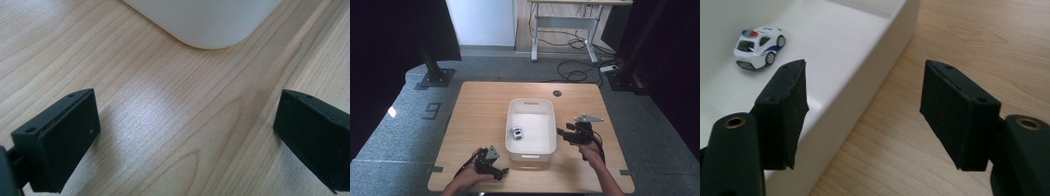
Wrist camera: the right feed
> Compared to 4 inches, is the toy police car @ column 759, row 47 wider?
No
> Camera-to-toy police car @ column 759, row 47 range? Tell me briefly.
About 10.6 inches.
